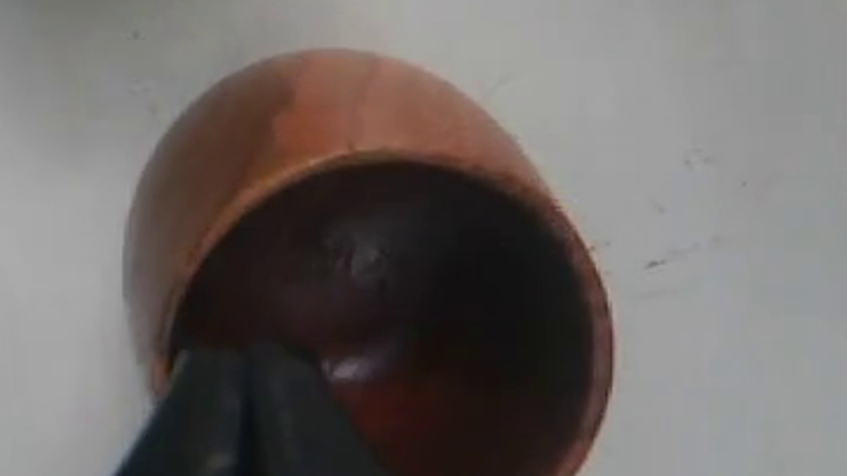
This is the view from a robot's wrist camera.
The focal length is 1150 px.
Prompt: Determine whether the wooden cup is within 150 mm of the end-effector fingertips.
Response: Yes.

